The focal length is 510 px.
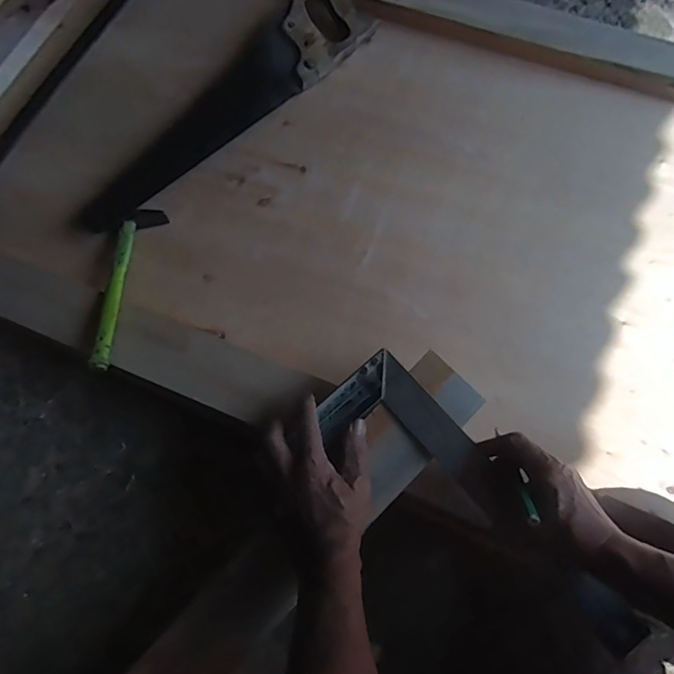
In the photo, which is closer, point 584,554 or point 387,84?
point 584,554

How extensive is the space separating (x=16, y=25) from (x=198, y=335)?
0.584 metres

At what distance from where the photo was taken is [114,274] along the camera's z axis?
25.08 inches

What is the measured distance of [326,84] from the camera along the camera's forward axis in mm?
754

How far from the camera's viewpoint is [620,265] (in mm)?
650

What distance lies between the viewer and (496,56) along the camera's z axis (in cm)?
75.8

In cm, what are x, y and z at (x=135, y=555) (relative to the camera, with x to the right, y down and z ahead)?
(-24.8, 27.0, 61.5)

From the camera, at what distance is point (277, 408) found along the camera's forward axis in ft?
1.763

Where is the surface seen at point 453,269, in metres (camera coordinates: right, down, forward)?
(0.148, -0.085, 0.647)

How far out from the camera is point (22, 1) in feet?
2.606

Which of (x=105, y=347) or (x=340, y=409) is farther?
(x=105, y=347)

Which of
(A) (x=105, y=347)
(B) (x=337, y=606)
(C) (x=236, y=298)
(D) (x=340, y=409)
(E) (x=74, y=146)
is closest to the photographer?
(B) (x=337, y=606)

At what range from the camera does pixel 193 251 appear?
0.666 meters

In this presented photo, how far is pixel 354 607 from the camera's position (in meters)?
0.402

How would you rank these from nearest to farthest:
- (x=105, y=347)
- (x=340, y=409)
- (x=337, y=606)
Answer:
(x=337, y=606) < (x=340, y=409) < (x=105, y=347)

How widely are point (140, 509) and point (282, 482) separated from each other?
0.842ft

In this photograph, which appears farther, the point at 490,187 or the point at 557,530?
the point at 490,187

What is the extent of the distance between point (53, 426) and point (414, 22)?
0.775 m

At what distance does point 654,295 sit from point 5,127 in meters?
0.923

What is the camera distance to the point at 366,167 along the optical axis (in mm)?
712

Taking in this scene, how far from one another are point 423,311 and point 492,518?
256 millimetres

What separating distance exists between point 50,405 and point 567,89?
0.839 meters

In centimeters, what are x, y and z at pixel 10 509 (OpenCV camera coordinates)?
(-40.8, 21.7, 63.0)
